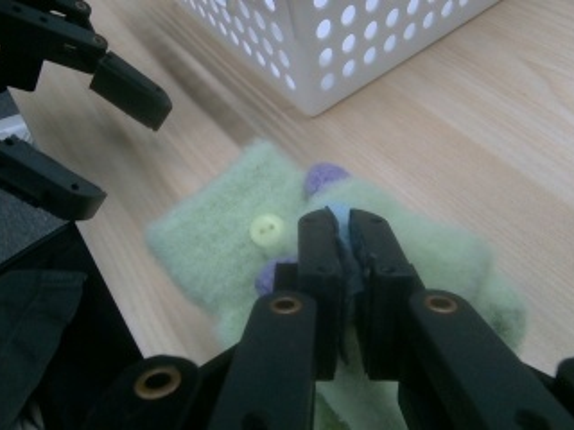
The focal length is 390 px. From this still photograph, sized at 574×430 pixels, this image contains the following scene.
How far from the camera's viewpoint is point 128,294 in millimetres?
188

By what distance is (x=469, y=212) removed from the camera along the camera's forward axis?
7.10 inches

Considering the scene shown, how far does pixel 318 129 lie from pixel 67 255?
20.7 centimetres

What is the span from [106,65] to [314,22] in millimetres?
107

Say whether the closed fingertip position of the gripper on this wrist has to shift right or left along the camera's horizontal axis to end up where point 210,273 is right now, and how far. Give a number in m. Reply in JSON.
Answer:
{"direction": "left", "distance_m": 0.039}

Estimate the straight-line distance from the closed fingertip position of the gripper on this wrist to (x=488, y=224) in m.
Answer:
0.102

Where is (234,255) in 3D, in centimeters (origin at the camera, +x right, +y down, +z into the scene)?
(-1.9, 1.4, 13.9)

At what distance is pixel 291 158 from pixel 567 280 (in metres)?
0.141

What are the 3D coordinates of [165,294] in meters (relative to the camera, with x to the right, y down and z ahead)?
(-0.057, 0.037, 0.185)

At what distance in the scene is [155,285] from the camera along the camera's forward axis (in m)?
0.188

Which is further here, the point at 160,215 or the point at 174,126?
the point at 174,126

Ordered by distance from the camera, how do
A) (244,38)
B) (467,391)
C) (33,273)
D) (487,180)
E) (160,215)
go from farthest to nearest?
(33,273)
(244,38)
(160,215)
(487,180)
(467,391)

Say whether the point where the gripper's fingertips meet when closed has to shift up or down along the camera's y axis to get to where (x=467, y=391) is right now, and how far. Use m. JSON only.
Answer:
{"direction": "down", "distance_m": 0.016}

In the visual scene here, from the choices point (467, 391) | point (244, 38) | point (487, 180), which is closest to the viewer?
point (467, 391)

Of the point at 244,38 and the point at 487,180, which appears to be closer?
the point at 487,180

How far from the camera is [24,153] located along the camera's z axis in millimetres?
153

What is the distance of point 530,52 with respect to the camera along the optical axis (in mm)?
227

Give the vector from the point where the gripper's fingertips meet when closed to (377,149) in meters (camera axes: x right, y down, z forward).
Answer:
(0.036, -0.042, 0.096)

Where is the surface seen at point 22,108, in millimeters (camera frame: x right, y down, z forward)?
(-184, -74, 277)

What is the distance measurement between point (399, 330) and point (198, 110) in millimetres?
209

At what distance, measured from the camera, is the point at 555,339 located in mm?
146

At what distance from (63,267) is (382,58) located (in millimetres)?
256

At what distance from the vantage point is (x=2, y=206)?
3.651 ft

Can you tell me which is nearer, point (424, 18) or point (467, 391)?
point (467, 391)

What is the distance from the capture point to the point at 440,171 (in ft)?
0.640

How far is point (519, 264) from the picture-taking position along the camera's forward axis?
0.164 metres

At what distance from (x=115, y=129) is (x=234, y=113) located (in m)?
0.077
